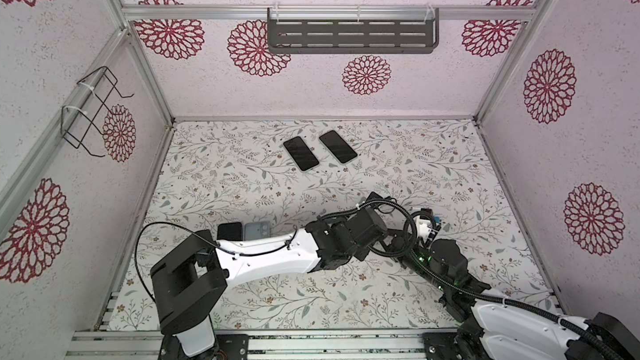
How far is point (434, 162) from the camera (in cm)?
111.5
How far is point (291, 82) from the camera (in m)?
1.159
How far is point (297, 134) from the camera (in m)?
1.188
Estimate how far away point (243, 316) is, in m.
0.810
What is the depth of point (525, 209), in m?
1.039
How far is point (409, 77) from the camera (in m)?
1.157
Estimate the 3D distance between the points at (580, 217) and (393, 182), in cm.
48.0
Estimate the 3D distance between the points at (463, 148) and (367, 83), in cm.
40.6
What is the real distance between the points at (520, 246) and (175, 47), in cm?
118.7
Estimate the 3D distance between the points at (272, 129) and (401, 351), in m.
0.788
